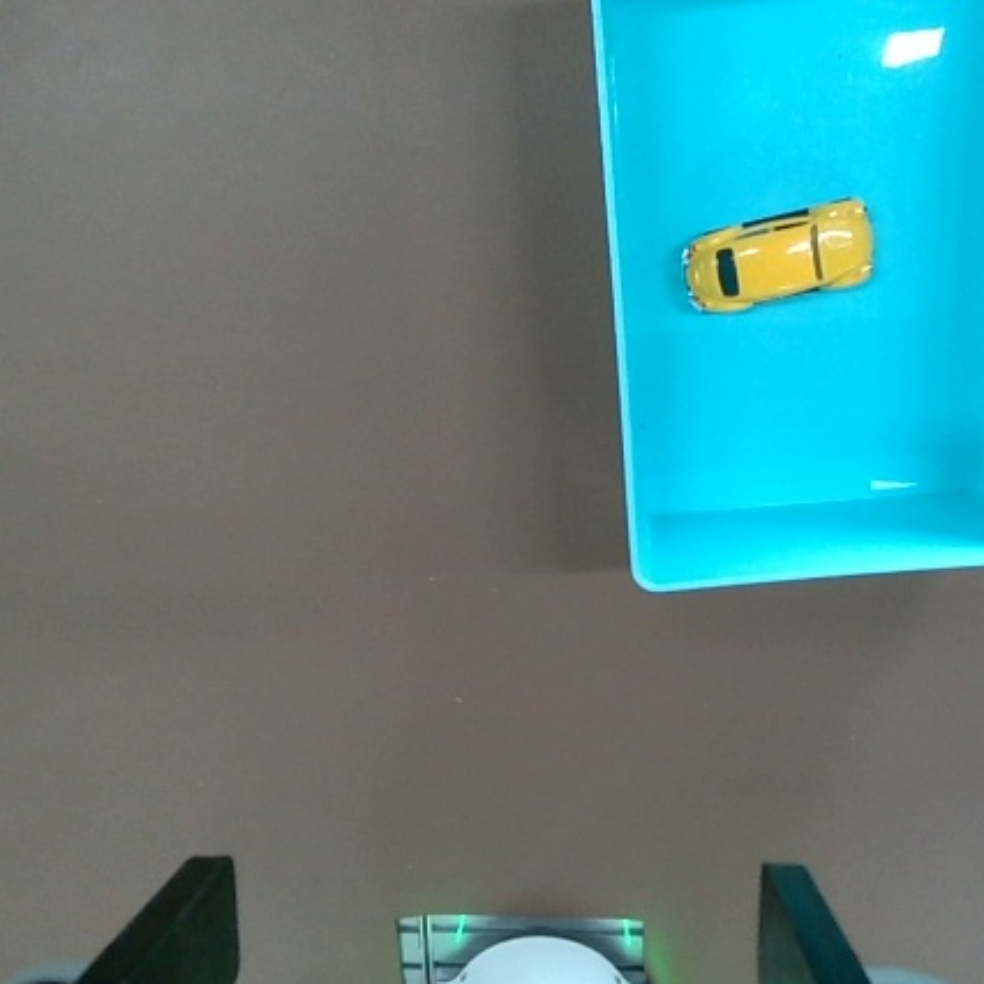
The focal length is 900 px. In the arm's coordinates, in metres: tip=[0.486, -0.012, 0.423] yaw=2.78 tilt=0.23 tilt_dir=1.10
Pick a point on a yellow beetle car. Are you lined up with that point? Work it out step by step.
Yellow beetle car: pixel (751, 264)
Spot straight below the gripper: (556, 425)
Error right in the image ~ 0.109 m
Error up in the image ~ 0.098 m
Image right, in the arm's axes = (cos(yaw), sin(yaw)) = (cos(2.78), sin(2.78)) = (-0.935, 0.354)
Image up, in the arm's axes = (-sin(yaw), cos(yaw)) = (-0.354, -0.935)
Move = error right * image right + error up * image up = 0.109 * (-0.935, 0.354) + 0.098 * (-0.354, -0.935) = (-0.137, -0.053) m
Target = tip + move = (0.486, -0.012) + (-0.137, -0.053) = (0.349, -0.065) m
Length of the move = sqrt((-0.137)**2 + (-0.053)**2) = 0.147 m
Lined up (within 0.02 m)? 0.147 >= 0.02, so no
